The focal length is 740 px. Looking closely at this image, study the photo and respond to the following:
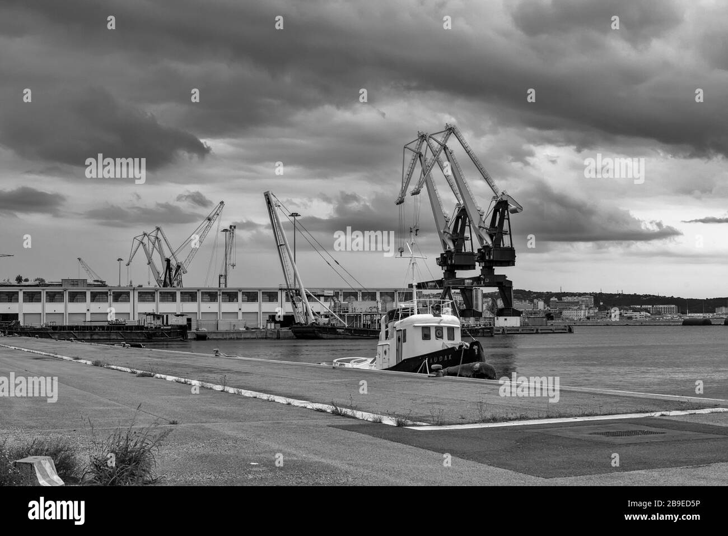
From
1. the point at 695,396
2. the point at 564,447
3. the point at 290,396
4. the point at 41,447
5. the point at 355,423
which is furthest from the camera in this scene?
the point at 695,396

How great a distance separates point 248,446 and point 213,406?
6.68 meters

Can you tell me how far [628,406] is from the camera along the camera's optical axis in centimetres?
1895

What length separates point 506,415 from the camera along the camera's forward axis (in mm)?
17203

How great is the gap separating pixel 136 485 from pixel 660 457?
8.08 m

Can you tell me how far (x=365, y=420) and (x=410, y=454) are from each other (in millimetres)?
4510

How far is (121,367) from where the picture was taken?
34688mm

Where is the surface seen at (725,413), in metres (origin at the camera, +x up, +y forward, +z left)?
(-3.51, 17.78, -8.74)

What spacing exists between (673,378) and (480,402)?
125 feet

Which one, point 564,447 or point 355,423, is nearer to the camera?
point 564,447

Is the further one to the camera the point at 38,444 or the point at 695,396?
the point at 695,396

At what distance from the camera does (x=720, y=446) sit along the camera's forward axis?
1288cm

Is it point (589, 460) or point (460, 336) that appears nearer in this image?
point (589, 460)

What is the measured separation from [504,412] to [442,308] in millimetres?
26162

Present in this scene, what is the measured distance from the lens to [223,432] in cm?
1420

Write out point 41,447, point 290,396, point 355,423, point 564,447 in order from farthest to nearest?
point 290,396 > point 355,423 > point 564,447 > point 41,447

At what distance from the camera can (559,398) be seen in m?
20.8

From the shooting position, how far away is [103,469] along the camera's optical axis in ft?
30.1

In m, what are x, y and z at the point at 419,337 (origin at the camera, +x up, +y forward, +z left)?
(-3.83, 40.78, -3.06)

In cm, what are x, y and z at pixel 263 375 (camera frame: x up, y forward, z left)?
(-440, 3017, 412)

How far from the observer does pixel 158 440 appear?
1084 cm

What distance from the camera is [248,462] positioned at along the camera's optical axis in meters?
11.1

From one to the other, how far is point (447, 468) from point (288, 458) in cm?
246
